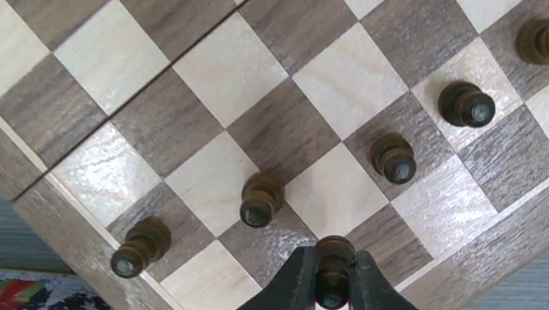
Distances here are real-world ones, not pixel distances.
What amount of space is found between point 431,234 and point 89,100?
136mm

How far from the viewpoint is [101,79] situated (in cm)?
19.0

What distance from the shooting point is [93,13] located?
18.6 centimetres

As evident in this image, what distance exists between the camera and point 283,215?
0.630 feet

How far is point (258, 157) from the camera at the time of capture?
0.620 ft

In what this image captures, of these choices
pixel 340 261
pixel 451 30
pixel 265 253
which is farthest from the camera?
pixel 265 253

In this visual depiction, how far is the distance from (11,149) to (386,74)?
0.14 metres

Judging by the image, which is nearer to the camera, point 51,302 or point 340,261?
point 340,261

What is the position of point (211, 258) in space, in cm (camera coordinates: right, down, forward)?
(-2.4, 4.0, 19.8)

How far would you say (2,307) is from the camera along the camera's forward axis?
200 mm

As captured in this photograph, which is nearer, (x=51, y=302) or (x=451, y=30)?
(x=451, y=30)

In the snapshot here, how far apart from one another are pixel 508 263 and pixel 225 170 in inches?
4.58

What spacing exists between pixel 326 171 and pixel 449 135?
4.7 centimetres

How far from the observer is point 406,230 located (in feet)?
0.62

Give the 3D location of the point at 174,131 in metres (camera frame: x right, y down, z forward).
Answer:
(-0.036, -0.008, 0.190)

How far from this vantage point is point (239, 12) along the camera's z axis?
0.18 meters

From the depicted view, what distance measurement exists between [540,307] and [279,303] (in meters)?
0.17

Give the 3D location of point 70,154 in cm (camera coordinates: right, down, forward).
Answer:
(-7.4, 0.0, 19.6)

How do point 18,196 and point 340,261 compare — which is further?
point 18,196

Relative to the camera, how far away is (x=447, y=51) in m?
0.17

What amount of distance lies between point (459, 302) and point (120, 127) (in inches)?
5.78

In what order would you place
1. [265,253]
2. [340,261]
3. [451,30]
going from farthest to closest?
[265,253] > [451,30] > [340,261]

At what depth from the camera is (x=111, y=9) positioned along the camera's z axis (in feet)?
0.61
